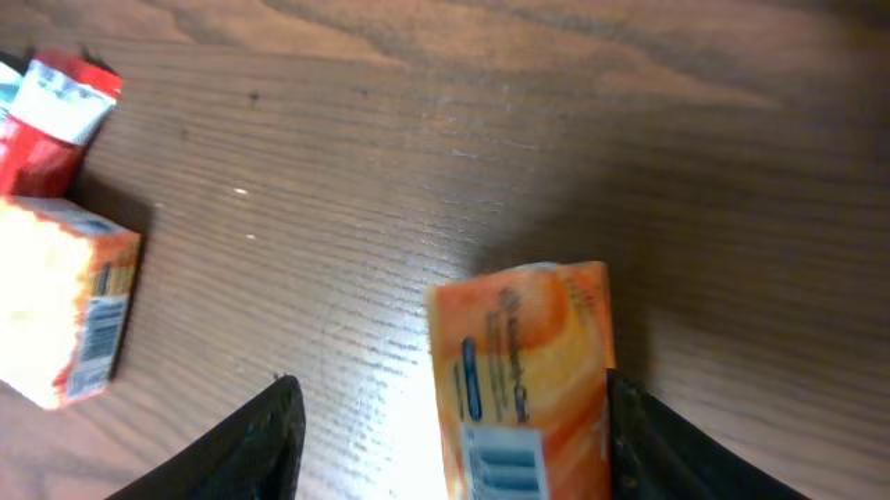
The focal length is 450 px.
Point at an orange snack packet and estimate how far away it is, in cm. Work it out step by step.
Location: (520, 321)
Edge pixels: (437, 392), (605, 379)
Size in the image = √((605 − 437)² + (392 − 379)²) = 169 px
Real size ≈ 3.3 cm
Depth = focal length × real size / size in the image = 450 × 3.3 / 169 = 8.8 cm
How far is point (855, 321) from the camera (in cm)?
10.5
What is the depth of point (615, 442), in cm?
8.3
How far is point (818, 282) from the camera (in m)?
0.107
